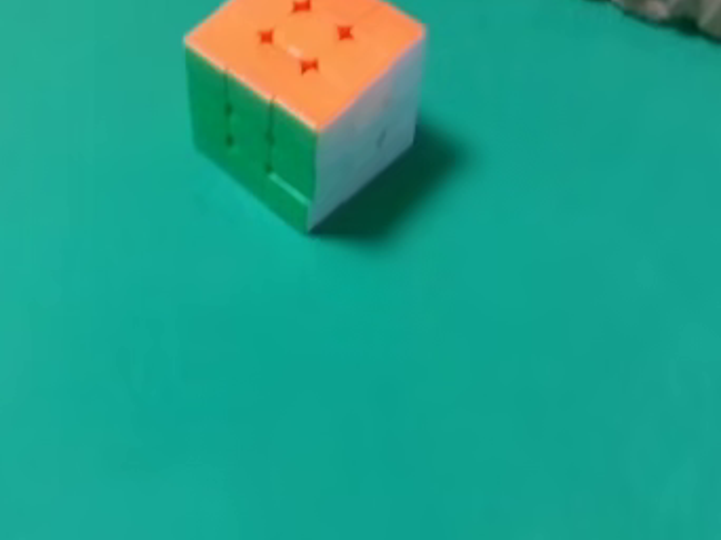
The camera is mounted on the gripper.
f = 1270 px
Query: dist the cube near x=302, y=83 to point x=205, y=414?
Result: I get 0.107 meters.
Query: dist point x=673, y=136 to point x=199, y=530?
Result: I get 0.225 meters.
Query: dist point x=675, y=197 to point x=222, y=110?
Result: I get 0.162 meters.
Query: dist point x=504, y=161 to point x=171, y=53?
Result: I get 0.130 meters.
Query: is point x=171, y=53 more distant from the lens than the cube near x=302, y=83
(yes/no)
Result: Yes.
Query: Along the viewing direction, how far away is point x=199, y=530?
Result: Estimated at 0.375 meters.
